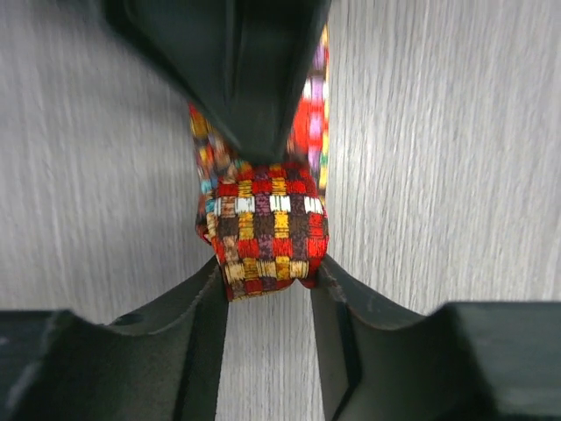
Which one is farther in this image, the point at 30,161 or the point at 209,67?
the point at 30,161

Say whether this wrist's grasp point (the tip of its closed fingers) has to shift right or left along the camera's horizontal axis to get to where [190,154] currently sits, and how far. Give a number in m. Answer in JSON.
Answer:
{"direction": "left", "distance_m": 0.037}

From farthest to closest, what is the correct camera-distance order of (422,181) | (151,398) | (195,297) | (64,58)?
1. (422,181)
2. (64,58)
3. (195,297)
4. (151,398)

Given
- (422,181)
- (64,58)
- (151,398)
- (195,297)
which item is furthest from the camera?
(422,181)

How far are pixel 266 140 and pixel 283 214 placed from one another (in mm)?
28

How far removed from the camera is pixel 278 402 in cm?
18.3

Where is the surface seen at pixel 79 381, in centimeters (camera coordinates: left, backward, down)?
(2.2, -3.7, 1.8)

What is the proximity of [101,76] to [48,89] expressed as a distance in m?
0.02

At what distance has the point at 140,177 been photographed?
154mm

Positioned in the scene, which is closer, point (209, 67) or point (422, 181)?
point (209, 67)

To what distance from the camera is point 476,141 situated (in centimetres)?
16.7

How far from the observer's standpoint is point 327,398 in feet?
0.34

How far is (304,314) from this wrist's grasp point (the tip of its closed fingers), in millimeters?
45

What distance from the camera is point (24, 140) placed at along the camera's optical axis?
147 millimetres

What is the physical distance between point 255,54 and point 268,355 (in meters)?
0.14

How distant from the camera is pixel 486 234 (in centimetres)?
17.7

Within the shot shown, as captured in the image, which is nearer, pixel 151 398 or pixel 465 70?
pixel 151 398

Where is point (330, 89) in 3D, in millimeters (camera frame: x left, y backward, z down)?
(-22, -155, -56)

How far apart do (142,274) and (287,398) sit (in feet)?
0.33

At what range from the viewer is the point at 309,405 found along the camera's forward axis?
0.18m

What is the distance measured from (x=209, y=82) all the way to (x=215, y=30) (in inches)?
0.74

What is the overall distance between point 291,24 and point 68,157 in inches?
4.53

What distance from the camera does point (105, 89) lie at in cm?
14.6

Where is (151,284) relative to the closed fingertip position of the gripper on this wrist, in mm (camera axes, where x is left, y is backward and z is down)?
(59, -14, 16)

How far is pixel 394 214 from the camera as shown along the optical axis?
0.17 metres

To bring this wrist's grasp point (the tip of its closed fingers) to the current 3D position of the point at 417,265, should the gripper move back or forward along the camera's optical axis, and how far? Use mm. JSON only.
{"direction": "forward", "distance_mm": 26}

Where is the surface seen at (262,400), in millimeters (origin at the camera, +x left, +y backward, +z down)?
(10, -181, 100)
